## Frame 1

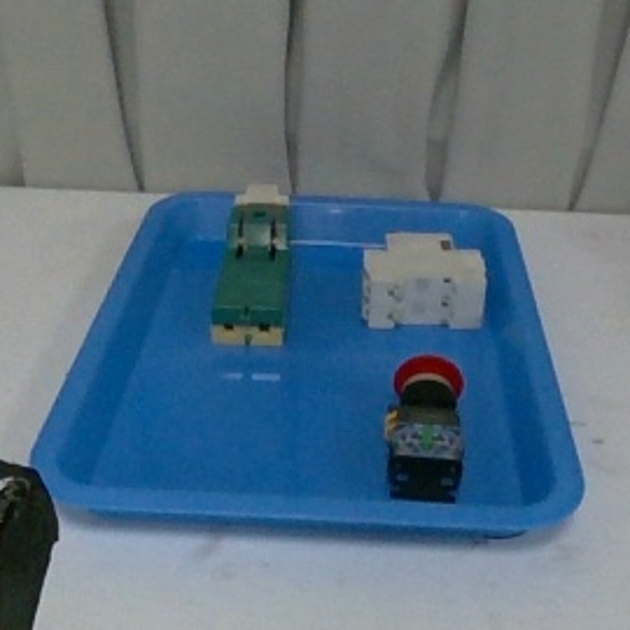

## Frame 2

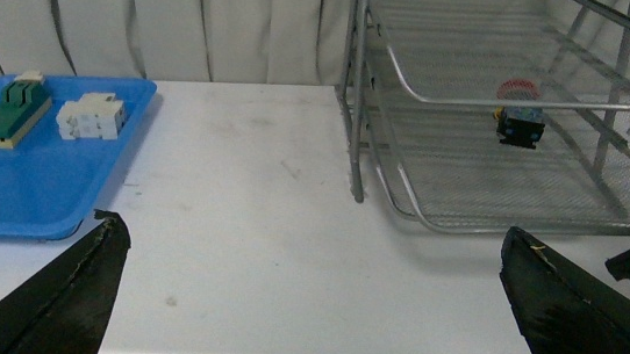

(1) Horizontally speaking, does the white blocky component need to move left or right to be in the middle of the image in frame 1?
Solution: left
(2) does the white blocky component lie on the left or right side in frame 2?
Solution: left
